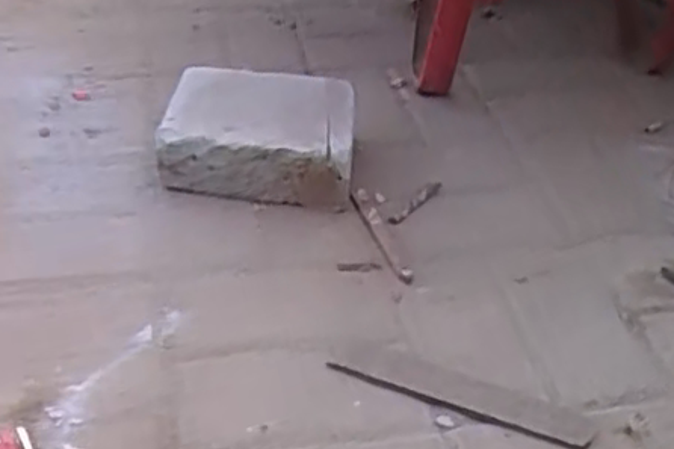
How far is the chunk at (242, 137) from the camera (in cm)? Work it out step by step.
Edge pixels: (156, 128), (353, 147)
Physical span ~ 21.6 cm
Apparent span = sqrt((353 - 156)**2 + (147 - 128)**2) = 198 px
Focal length ~ 870 px
Depth = focal length * physical span / apparent span = 870 * 21.6 / 198 = 94.9 cm
